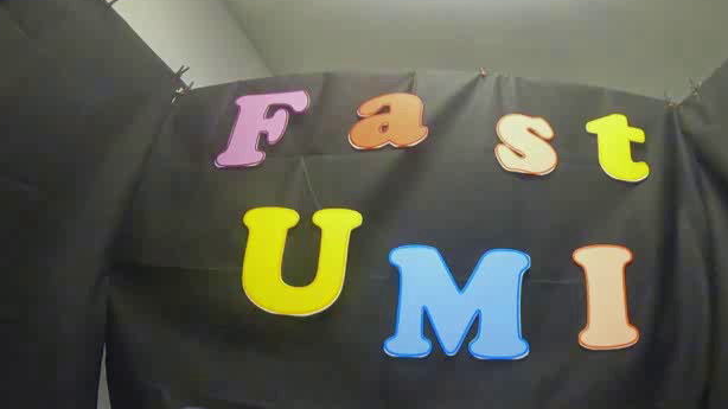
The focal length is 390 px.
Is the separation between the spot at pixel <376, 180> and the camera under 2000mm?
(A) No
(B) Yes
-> (B)
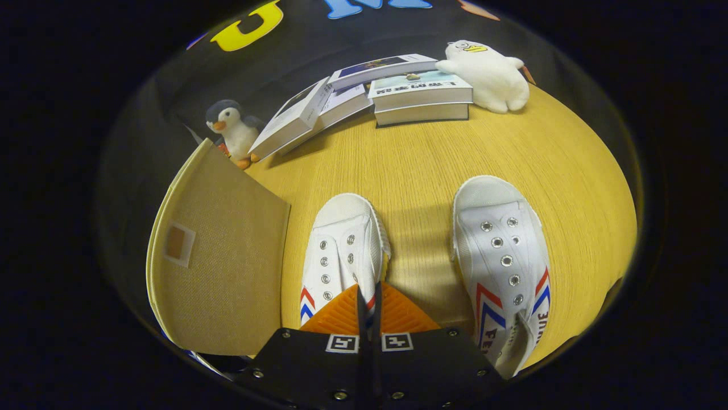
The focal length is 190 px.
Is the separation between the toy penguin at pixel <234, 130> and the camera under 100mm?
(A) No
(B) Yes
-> (A)
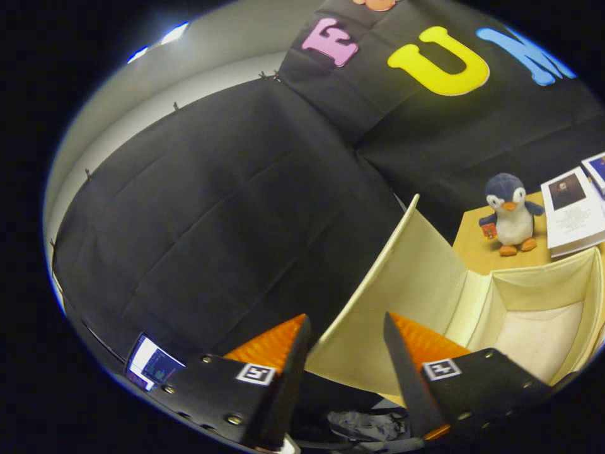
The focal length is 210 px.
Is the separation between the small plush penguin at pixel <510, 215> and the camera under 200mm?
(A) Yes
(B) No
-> (B)
